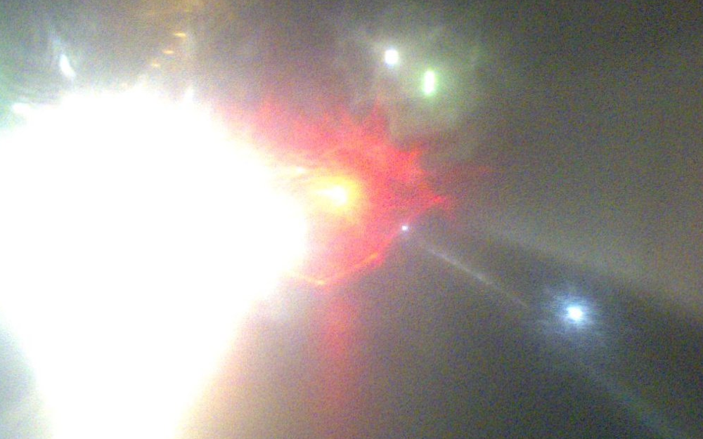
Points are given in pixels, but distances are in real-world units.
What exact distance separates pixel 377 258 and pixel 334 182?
1.05 m

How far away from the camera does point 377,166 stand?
28.9 metres

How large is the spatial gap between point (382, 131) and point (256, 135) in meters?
1.52

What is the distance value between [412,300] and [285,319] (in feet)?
5.05

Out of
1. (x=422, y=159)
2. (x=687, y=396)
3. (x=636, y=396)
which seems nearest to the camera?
(x=687, y=396)

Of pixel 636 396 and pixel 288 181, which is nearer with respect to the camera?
pixel 636 396

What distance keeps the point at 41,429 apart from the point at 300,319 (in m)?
14.9

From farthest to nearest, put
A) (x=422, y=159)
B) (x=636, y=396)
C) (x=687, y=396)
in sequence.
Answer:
(x=422, y=159) → (x=636, y=396) → (x=687, y=396)

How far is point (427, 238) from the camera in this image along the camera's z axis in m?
28.9

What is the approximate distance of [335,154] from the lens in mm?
28890

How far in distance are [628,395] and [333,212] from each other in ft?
43.9

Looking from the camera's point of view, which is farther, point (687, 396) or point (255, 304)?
point (255, 304)

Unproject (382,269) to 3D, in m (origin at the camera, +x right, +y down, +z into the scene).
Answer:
(0.37, 0.60, 28.98)

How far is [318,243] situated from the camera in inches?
1138

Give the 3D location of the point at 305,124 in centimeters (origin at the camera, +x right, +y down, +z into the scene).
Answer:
(-55, -114, 2897)

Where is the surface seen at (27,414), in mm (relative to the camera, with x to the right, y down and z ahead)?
(-1887, 1130, 14089)

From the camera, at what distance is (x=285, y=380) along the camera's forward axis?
94.9 ft

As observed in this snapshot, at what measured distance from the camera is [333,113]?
28.9m

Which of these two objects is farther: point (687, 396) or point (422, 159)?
point (422, 159)

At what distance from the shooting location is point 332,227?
2895 centimetres

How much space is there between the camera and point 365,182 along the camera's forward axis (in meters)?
28.9

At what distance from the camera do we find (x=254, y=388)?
28.9 metres

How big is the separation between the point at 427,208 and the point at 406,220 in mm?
302
